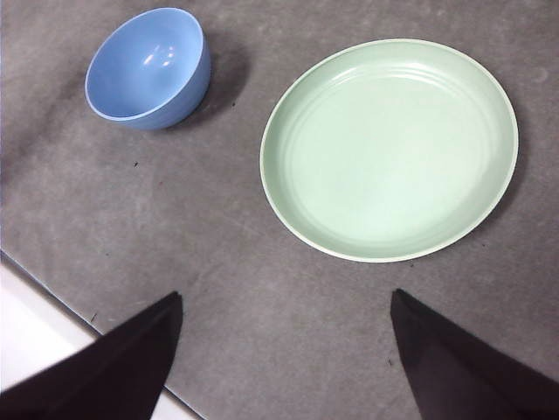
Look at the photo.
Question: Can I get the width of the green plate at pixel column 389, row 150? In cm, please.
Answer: 19.7 cm

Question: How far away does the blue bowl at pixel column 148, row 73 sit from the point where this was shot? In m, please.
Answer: 0.443 m

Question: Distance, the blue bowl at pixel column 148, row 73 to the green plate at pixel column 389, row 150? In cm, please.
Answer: 28.4 cm

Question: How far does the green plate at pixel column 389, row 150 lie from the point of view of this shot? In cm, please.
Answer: 33.3 cm

